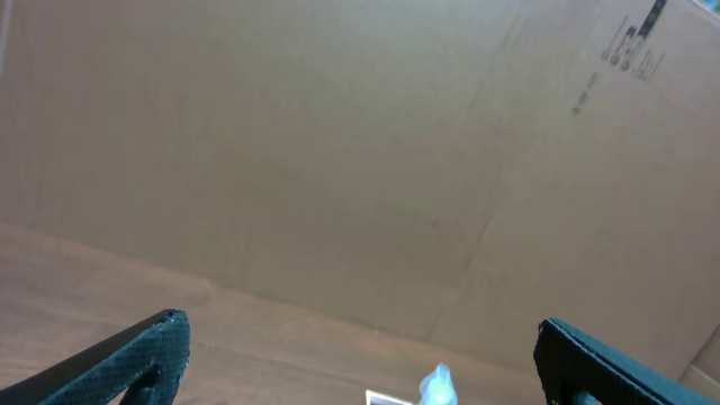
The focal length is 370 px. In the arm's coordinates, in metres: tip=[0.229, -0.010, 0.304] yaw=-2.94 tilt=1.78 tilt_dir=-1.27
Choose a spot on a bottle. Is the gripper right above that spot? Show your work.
Bottle: pixel (435, 386)
Going straight down, the gripper lands: below the image
Gap right in the image: about 0.140 m
Gap up in the image: about 0.209 m
Image right, in the arm's axes = (cos(yaw), sin(yaw)) = (cos(-2.94), sin(-2.94)) = (-0.980, -0.200)
Image up, in the arm's axes = (-sin(yaw), cos(yaw)) = (0.200, -0.980)
Move = gap right * image right + gap up * image up = 0.140 * (-0.980, -0.200) + 0.209 * (0.200, -0.980) = (-0.095, -0.233) m
Goal = tip + move = (0.229, -0.010) + (-0.095, -0.233) = (0.134, -0.243) m
Distance to move = sqrt((-0.095)^2 + (-0.233)^2) = 0.252 m
Lined up (within 0.02 m)? 0.252 >= 0.02, so no
